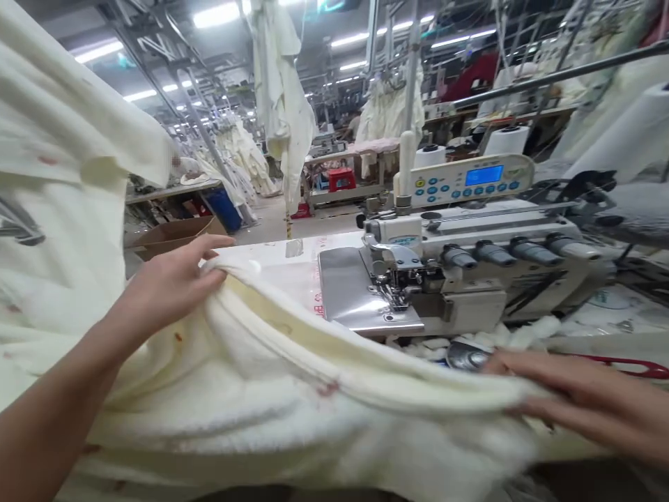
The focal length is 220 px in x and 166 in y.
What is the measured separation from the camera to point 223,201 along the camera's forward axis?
223.9cm

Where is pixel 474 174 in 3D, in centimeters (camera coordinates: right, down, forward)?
(17.0, -12.7, 30.6)

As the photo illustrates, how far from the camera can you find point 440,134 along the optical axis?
3405mm

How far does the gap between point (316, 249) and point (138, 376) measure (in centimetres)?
51.0

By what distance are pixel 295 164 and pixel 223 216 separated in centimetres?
191.5

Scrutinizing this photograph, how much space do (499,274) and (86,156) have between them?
65.1cm

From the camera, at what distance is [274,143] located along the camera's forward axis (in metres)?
1.022

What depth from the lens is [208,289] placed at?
0.184 m

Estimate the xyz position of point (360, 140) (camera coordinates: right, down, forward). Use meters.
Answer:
(0.283, -1.688, 2.579)

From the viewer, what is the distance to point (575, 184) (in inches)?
12.45

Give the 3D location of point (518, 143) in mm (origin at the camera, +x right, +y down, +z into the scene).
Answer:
(341, -272, 481)

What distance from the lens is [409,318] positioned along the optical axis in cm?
29.4

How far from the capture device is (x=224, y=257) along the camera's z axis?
624mm

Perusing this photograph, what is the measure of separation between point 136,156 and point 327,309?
0.482m

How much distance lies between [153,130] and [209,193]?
214.8cm

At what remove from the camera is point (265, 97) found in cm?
84.8

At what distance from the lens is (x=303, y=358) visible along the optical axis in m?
0.202

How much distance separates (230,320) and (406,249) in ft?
0.660
